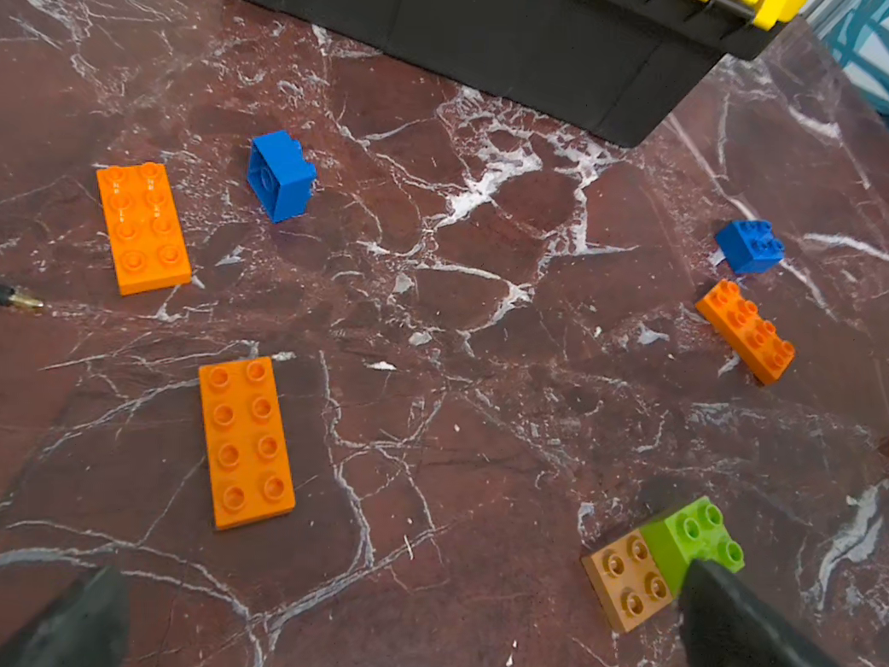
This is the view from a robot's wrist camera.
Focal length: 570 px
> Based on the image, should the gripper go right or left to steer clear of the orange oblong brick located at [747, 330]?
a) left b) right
a
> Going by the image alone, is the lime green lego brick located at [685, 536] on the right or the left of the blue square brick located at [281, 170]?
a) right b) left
a
